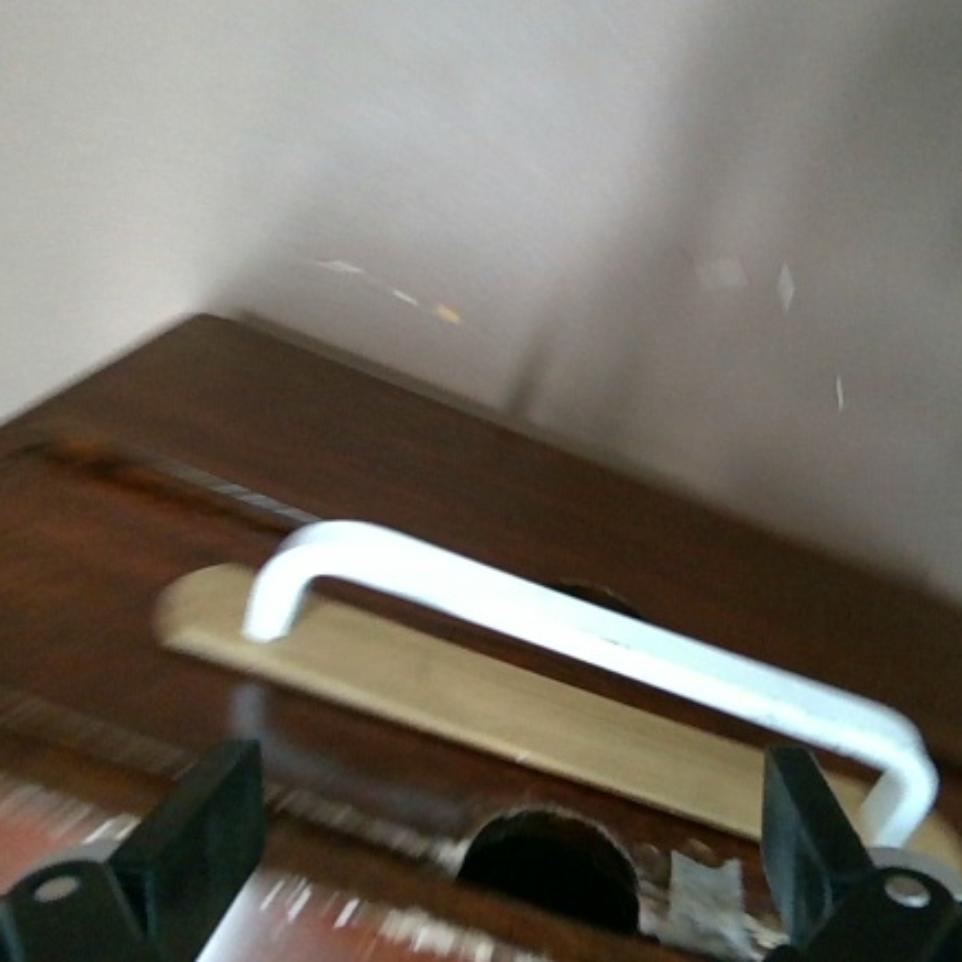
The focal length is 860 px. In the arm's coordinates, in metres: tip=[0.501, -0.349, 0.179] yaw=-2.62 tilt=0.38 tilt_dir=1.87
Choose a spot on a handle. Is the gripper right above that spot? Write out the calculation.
Handle: pixel (364, 553)
Going straight down, the gripper lands at: (582, 388)
Offset right in the picture ≈ -0.037 m
Offset up in the picture ≈ 0.027 m (measured in the arm's xy plane; from this camera angle, the point appears below the landing spot)
Picture right, in the arm's axes = (cos(yaw), sin(yaw)) = (cos(-2.62), sin(-2.62)) = (-0.867, -0.498)
Picture up, in the arm's axes = (-sin(yaw), cos(yaw)) = (0.498, -0.867)
Move = offset right * picture right + offset up * picture up = -0.037 * (-0.867, -0.498) + 0.027 * (0.498, -0.867) = (0.046, -0.005) m
Goal = tip + move = (0.501, -0.349) + (0.046, -0.005) = (0.547, -0.354) m
Distance to move = sqrt(0.046^2 + (-0.005)^2) = 0.046 m
Lined up (within 0.02 m)? 0.046 >= 0.02, so no
